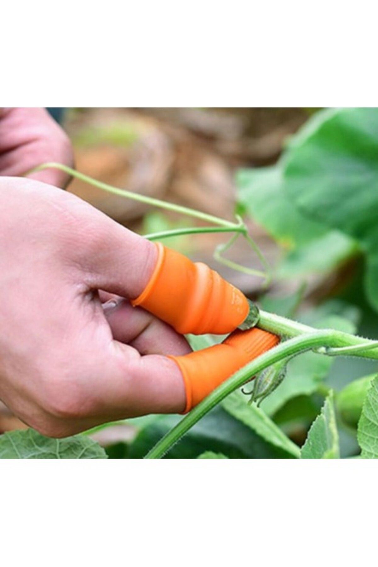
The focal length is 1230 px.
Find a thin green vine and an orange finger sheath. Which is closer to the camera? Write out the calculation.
Thin green vine: at (180, 209), depth ≈ 62.2 cm
Orange finger sheath: at (191, 296), depth ≈ 49.1 cm
Depths: 49.1 < 62.2
Answer: orange finger sheath
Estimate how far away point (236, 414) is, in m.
0.659
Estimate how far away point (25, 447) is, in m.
0.568
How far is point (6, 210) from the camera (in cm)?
48.3
